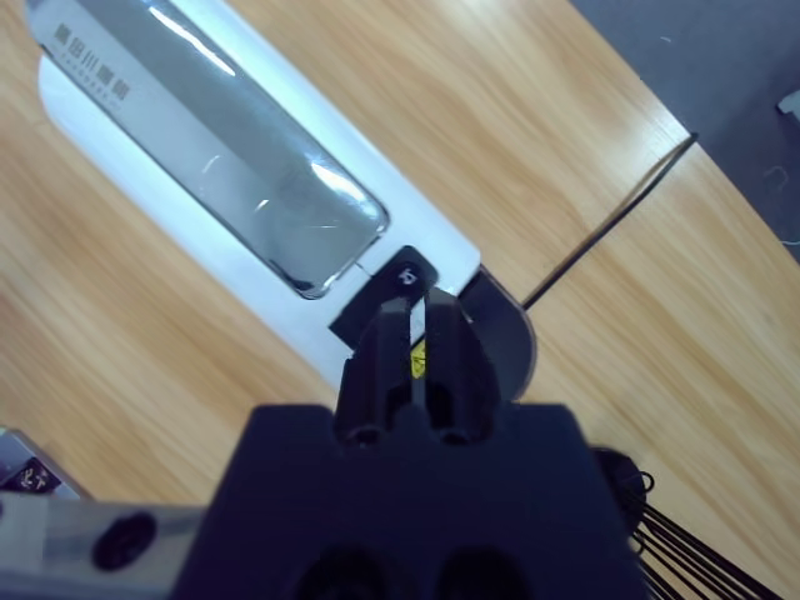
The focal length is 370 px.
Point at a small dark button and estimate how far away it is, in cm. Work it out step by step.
Position in the image: (406, 275)
Endpoints: (344, 340), (426, 258)
Apparent size = √((426 − 344)² + (340 − 258)²) = 116 px
Physical size ≈ 4.7 cm
Depth = focal length × physical size / apparent size = 370 × 4.7 / 116 = 15.0 cm
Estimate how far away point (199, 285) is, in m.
0.352
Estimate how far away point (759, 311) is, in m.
0.404
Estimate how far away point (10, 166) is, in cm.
33.3
